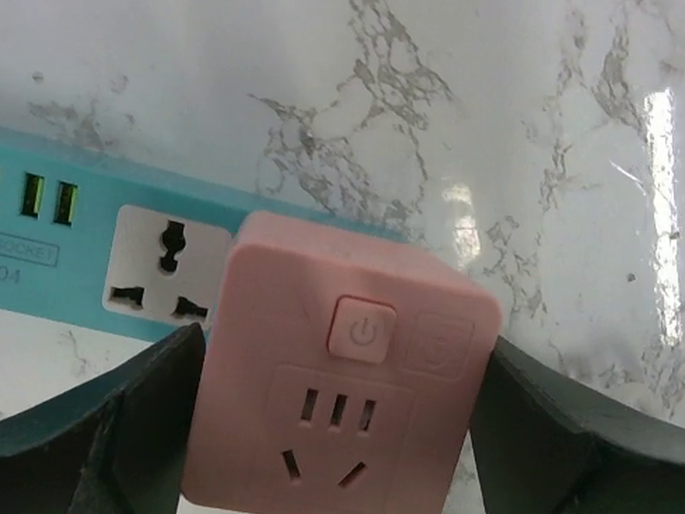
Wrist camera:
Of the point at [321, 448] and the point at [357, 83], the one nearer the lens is the point at [321, 448].
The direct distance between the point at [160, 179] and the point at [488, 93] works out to 11.5 cm.
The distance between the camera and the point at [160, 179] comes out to 17.4 cm.
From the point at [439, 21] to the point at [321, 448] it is 14.2 cm.
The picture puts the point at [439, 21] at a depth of 18.5 cm.
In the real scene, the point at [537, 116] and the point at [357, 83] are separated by 6.5 cm, point to point.
